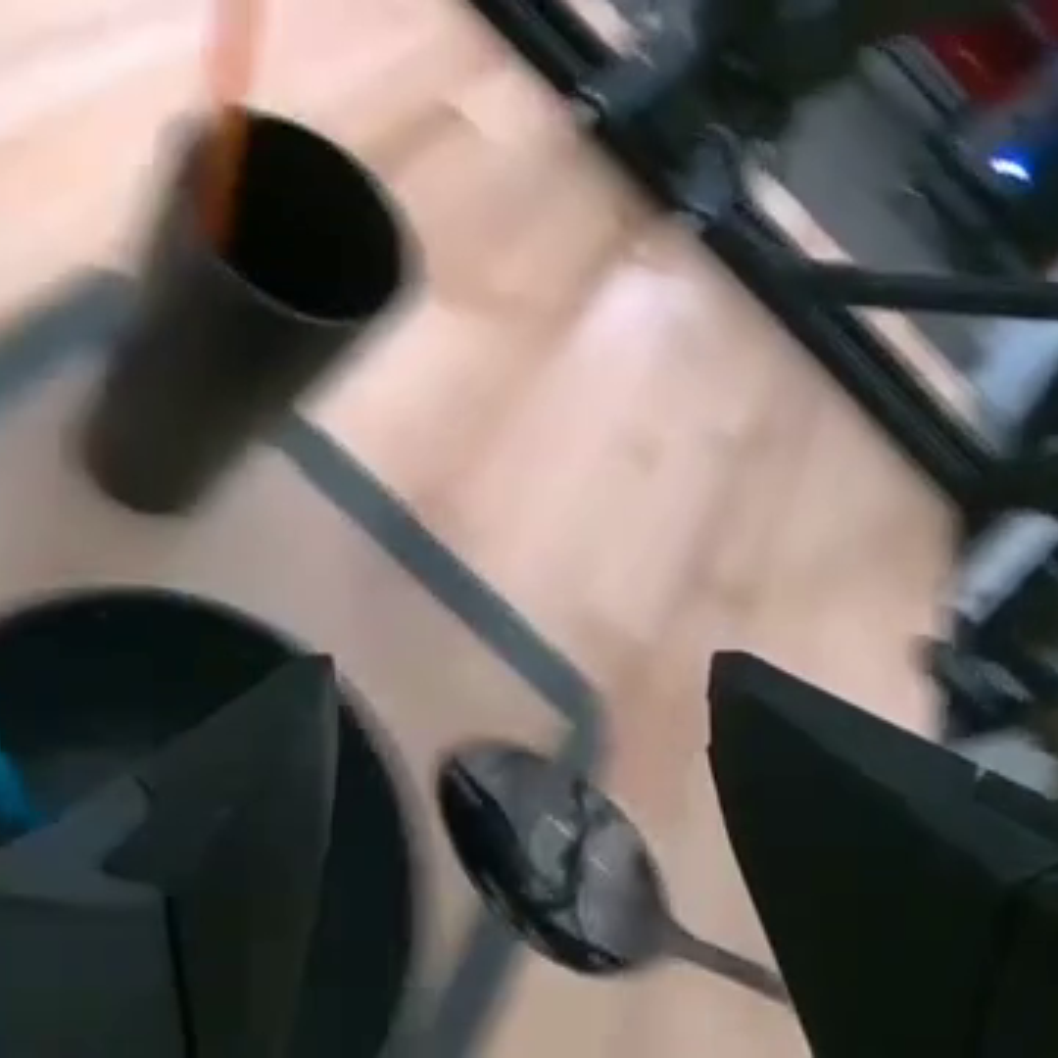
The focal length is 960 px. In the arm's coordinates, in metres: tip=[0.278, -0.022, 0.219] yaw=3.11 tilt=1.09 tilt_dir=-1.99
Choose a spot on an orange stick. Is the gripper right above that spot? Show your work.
Orange stick: at (216, 192)
Spot straight below the gripper: (6, 985)
Offset right in the image ≈ -0.022 m, ignoring height (the point only appears right of the landing spot because of the viewpoint)
Offset up in the image ≈ 0.192 m
Image right, in the arm's axes = (cos(yaw), sin(yaw)) = (cos(3.11), sin(3.11)) = (-1.000, 0.032)
Image up, in the arm's axes = (-sin(yaw), cos(yaw)) = (-0.032, -1.000)
Move = offset right · image right + offset up · image up = -0.022 · (-1.000, 0.032) + 0.192 · (-0.032, -1.000) = (0.016, -0.193) m
Target = tip + move = (0.278, -0.022) + (0.016, -0.193) = (0.294, -0.215) m
Distance to move = √(0.016² + (-0.193)²) = 0.194 m
Lined up (within 0.02 m)? 0.194 ≥ 0.02, so no
